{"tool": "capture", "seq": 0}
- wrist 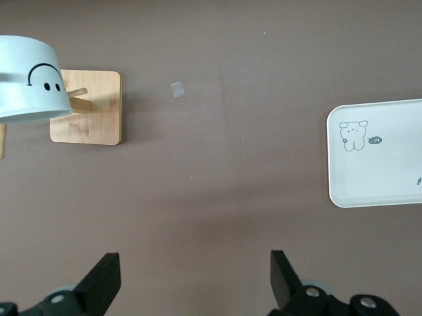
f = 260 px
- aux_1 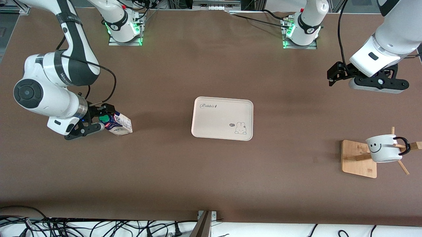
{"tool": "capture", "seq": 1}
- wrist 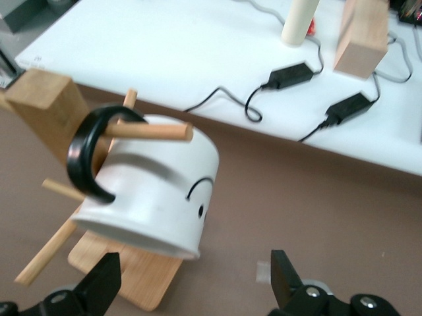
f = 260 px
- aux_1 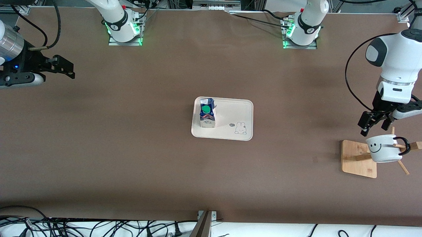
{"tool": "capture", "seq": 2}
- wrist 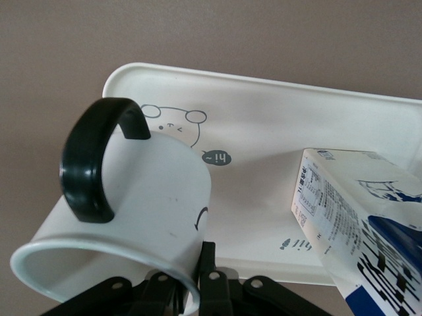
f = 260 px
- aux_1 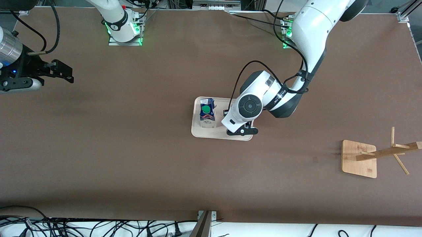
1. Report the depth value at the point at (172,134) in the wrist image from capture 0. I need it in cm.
56.5 cm
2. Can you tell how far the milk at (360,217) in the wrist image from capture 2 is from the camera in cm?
15.6 cm
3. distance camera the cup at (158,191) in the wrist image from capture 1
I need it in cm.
15.8 cm
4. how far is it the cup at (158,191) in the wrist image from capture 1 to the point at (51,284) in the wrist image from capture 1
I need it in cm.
34.7 cm
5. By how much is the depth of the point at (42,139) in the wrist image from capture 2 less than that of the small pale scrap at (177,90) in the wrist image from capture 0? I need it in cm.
31.2 cm
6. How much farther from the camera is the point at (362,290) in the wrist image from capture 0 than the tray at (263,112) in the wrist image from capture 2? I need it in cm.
34.6 cm
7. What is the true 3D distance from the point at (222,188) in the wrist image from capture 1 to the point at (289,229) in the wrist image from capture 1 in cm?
14.1 cm
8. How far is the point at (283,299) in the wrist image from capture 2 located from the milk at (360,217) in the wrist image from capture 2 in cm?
8.8 cm
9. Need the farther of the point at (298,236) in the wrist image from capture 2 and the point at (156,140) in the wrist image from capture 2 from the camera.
the point at (298,236) in the wrist image from capture 2
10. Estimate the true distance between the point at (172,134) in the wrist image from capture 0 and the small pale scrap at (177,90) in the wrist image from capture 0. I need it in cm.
9.5 cm
